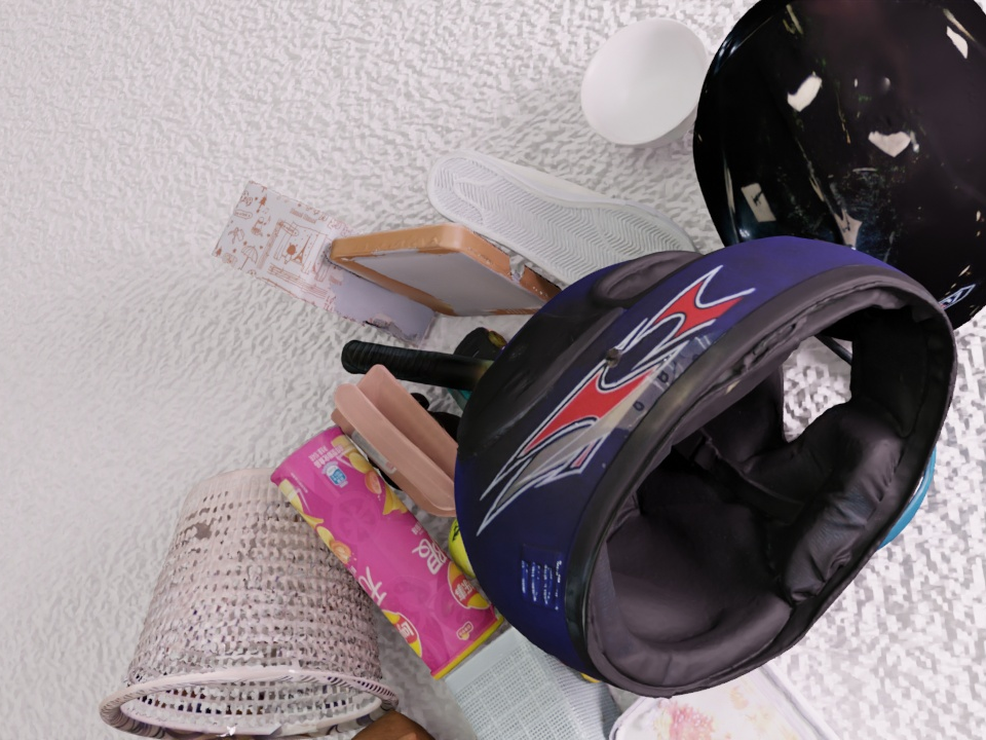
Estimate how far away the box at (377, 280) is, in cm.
83.6
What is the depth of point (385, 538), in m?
0.726
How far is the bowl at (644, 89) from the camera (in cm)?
82.9
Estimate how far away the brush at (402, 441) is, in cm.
77.9
